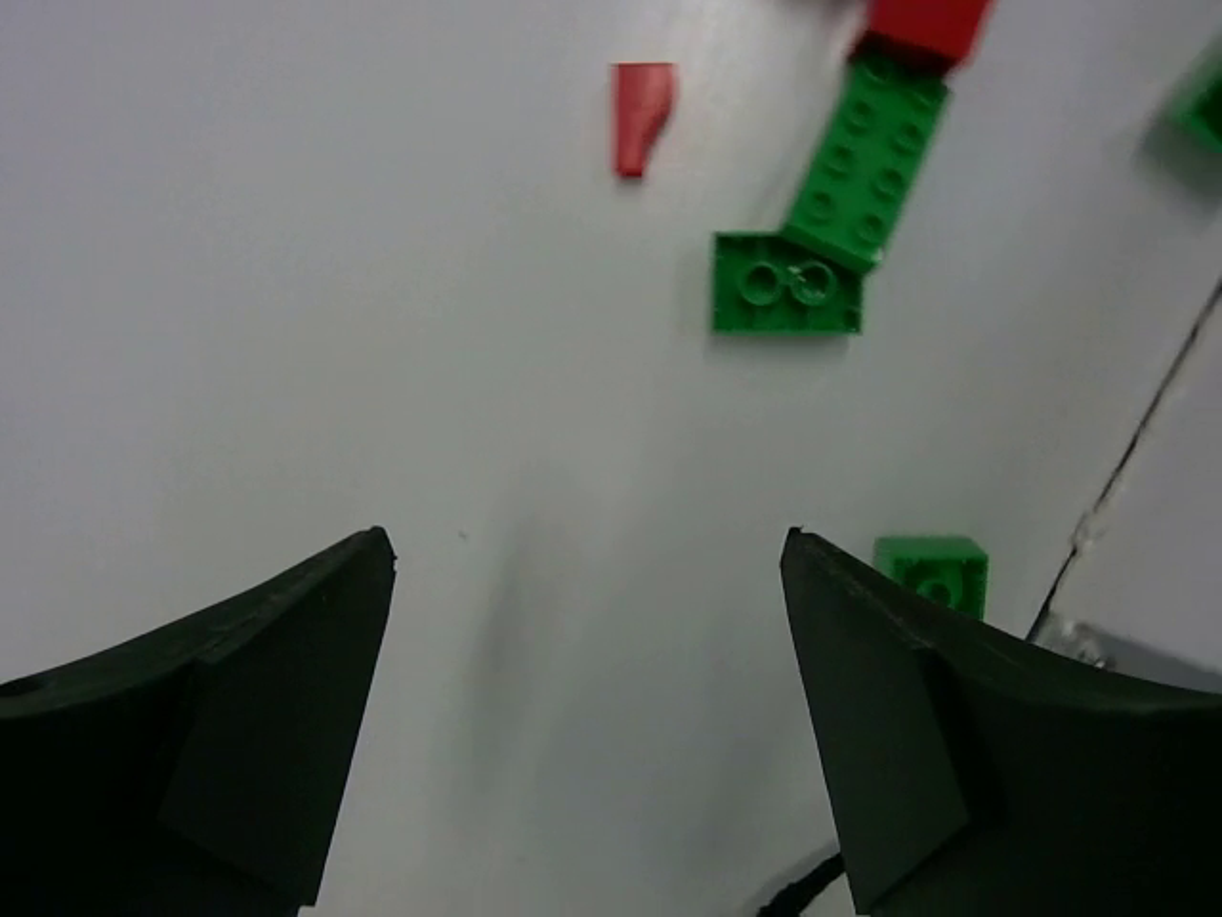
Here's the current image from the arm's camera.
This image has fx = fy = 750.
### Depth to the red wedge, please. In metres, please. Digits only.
0.232

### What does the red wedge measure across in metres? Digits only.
0.019

